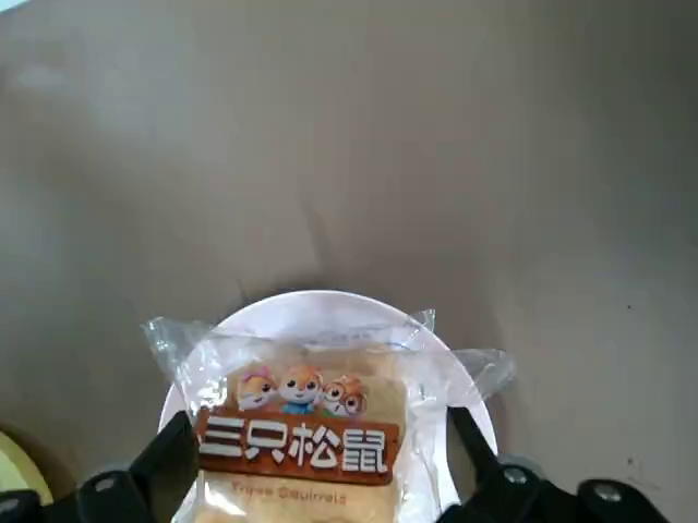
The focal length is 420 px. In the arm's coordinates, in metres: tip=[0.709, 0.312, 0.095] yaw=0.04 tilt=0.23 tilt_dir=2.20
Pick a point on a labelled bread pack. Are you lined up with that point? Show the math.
Labelled bread pack: pixel (301, 435)
Going straight down, the gripper lands at: (327, 411)
Offset right in the image ≈ -0.005 m
Offset up in the image ≈ -0.003 m
Image right, in the arm's axes = (cos(yaw), sin(yaw)) = (cos(0.04), sin(0.04)) = (0.999, 0.040)
Image up, in the arm's axes = (-sin(yaw), cos(yaw)) = (-0.040, 0.999)
Move = offset right * image right + offset up * image up = -0.005 * (0.999, 0.040) + (-0.003) * (-0.040, 0.999) = (-0.005, -0.003) m
Goal = tip + move = (0.709, 0.312) + (-0.005, -0.003) = (0.704, 0.309) m
Distance to move = sqrt((-0.005)^2 + (-0.003)^2) = 0.006 m
Lined up (within 0.02 m)? 0.006 < 0.02, so yes
